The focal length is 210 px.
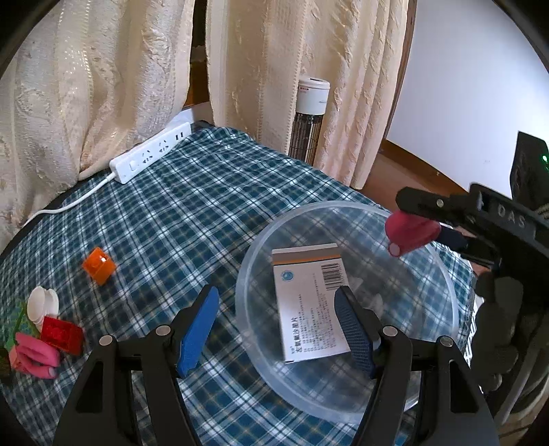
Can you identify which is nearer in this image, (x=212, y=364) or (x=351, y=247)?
(x=212, y=364)

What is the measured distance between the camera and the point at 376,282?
0.679ft

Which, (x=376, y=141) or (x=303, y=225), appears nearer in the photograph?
(x=303, y=225)

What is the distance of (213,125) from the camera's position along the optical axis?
0.464m

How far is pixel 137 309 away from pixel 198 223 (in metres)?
0.124

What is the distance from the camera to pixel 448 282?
0.173 meters

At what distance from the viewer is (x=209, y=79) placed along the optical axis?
36.5 cm

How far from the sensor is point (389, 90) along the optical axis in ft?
2.987

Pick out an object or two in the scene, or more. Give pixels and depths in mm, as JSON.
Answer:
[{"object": "plaid-covered counter", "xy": [192, 213], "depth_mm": 256}, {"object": "white medicine box", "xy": [311, 302], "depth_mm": 161}]

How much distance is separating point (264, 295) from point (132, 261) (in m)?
0.159

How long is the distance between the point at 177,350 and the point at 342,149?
1.218 m

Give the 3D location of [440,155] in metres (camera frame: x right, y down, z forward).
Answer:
(1.797, -0.829, 1.667)

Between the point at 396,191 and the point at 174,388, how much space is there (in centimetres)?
197.2

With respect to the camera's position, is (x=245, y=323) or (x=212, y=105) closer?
(x=245, y=323)

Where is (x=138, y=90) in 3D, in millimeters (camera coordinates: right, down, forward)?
(-211, -220, 221)

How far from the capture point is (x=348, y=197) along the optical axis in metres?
0.295

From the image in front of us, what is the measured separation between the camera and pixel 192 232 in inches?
9.27

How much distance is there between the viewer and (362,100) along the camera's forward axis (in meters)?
0.873
